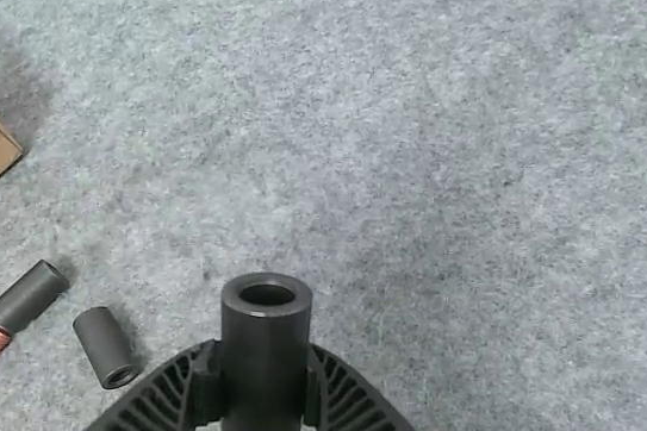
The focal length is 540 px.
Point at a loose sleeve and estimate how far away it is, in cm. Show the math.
Pixel: (107, 347)
Edge pixels: (88, 310), (125, 383)
Size in the image = √((125 − 88)² + (383 − 310)²) = 82 px
Physical size ≈ 3.7 cm
Depth = focal length × physical size / size in the image = 540 × 3.7 / 82 = 24.4 cm
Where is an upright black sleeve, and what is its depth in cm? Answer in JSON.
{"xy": [263, 362], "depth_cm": 11.5}
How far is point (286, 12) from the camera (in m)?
0.32
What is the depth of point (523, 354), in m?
0.22
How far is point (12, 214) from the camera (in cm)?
29.4
